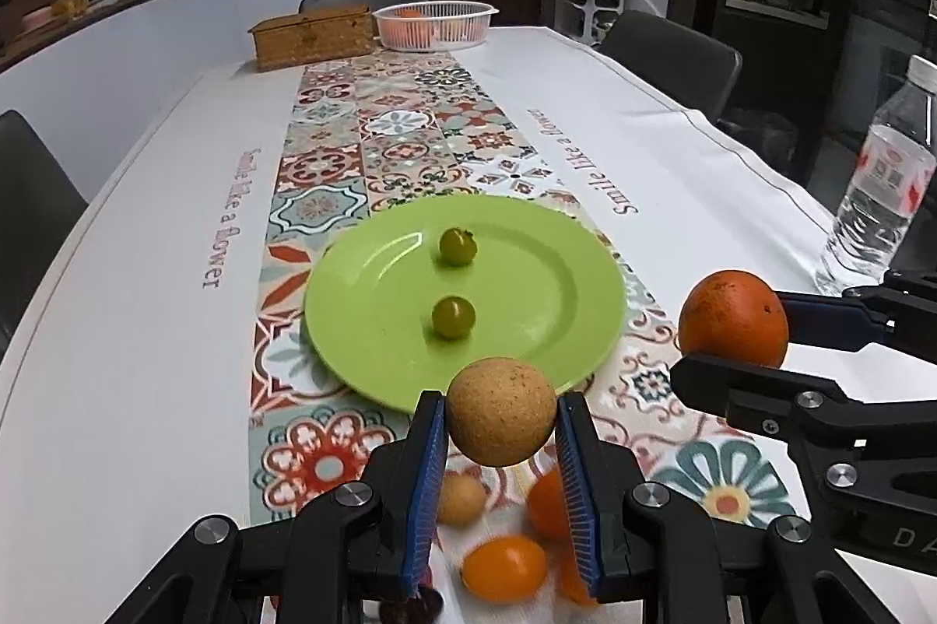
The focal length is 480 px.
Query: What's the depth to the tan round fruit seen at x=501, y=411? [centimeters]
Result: 10.7 cm
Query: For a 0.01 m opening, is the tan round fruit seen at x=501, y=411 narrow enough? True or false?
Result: false
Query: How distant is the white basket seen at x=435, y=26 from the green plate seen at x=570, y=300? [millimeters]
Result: 759 mm
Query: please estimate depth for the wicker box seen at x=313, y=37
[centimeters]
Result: 82.4 cm
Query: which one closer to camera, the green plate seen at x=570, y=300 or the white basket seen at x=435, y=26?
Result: the green plate
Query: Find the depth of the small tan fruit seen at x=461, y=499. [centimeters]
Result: 20.6 cm
